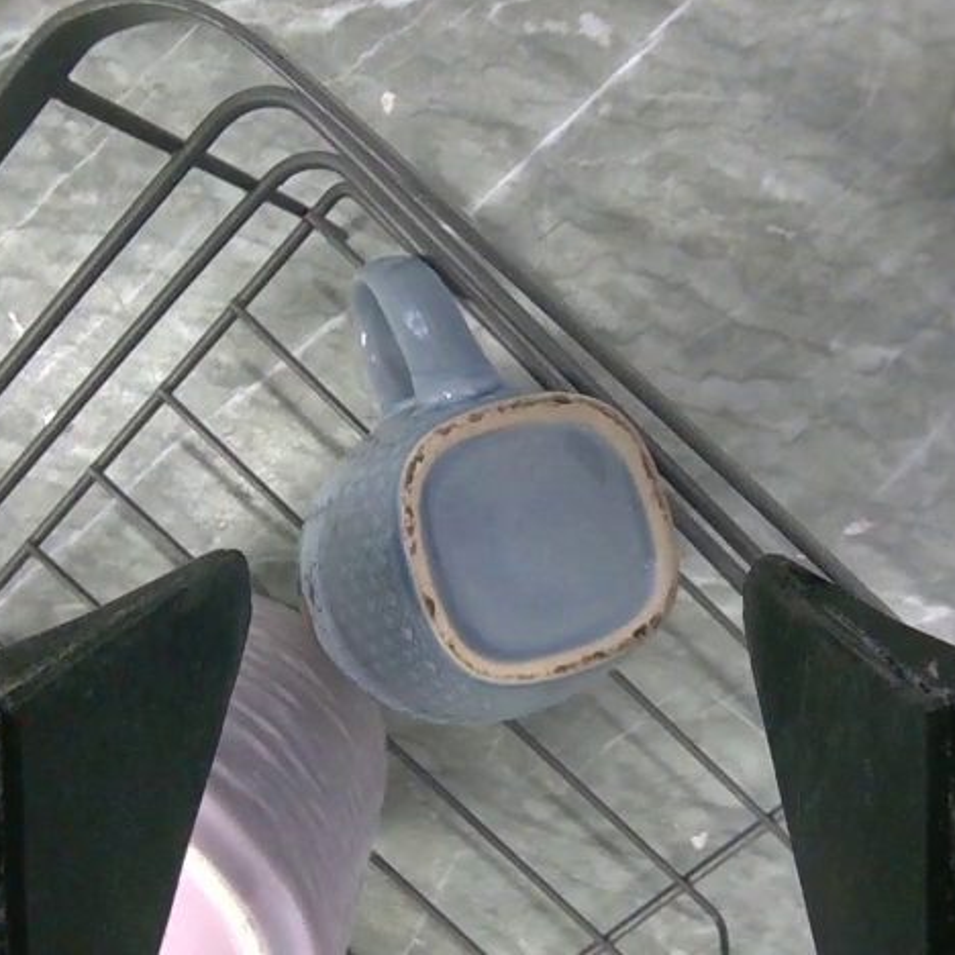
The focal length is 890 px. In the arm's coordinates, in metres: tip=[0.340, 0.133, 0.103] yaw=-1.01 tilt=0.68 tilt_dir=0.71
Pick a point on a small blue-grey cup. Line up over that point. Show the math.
Small blue-grey cup: at (486, 545)
Spot straight below the gripper: (496, 572)
Error right in the picture: about 0.002 m
Error up in the picture: about 0.011 m
Picture right, in the arm's axes = (cos(yaw), sin(yaw)) = (cos(-1.01), sin(-1.01)) = (0.532, -0.847)
Picture up, in the arm's axes = (-sin(yaw), cos(yaw)) = (0.847, 0.532)
Move = error right * picture right + error up * picture up = 0.002 * (0.532, -0.847) + 0.011 * (0.847, 0.532) = (0.010, 0.004) m
Goal = tip + move = (0.340, 0.133) + (0.010, 0.004) = (0.350, 0.137) m
Length of the move = sqrt(0.010^2 + 0.004^2) = 0.011 m
Lined up to begin with (within 0.02 m)? 0.011 < 0.02, so yes
